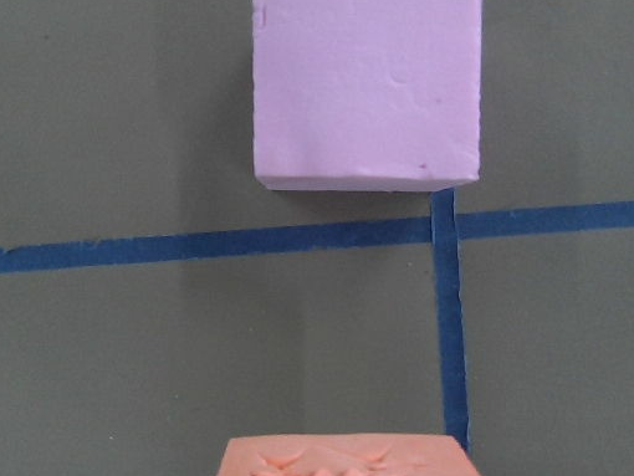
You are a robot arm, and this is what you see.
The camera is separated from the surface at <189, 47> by 21.7 cm.
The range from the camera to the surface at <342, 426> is 22.1 cm.
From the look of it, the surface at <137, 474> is 21.9 cm from the camera.
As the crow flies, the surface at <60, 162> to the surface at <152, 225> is 4.1 cm.
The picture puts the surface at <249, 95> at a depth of 21.8 cm.
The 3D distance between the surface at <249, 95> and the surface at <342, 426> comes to 13.1 cm.
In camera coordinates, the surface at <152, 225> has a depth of 21.8 cm.
